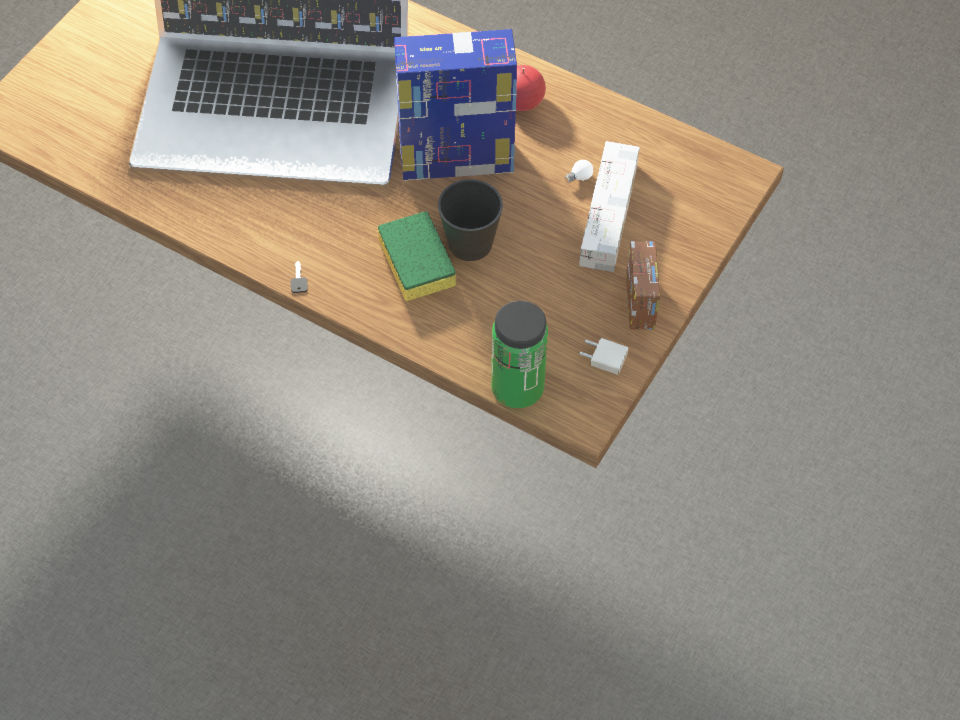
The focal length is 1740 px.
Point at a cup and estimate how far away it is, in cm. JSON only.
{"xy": [470, 217], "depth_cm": 224.1}
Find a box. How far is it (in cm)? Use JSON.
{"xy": [642, 285], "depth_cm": 211.7}
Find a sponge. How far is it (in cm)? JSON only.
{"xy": [416, 255], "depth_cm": 219.3}
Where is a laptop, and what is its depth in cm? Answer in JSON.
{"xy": [273, 91], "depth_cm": 236.2}
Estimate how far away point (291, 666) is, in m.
2.925
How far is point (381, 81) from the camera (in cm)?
237.3
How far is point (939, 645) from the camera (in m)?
2.951
